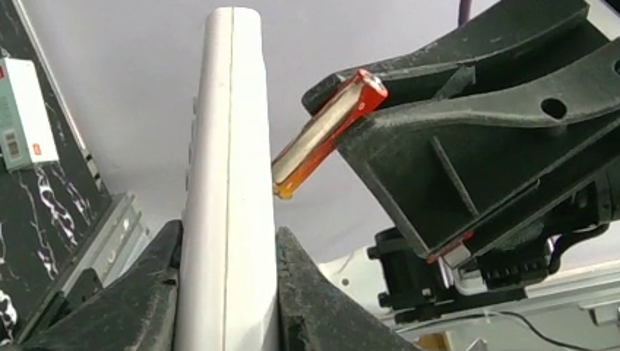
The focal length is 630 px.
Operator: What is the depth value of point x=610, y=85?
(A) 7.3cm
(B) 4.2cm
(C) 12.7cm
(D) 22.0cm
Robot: (D) 22.0cm
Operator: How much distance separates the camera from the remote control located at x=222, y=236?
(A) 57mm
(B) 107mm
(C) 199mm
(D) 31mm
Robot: (B) 107mm
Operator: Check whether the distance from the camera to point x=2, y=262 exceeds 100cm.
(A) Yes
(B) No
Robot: (B) No
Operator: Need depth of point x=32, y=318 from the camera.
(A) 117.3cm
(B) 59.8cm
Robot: (B) 59.8cm
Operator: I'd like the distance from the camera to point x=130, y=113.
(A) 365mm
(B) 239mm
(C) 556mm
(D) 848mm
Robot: (D) 848mm
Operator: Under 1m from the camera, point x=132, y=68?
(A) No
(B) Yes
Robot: (B) Yes
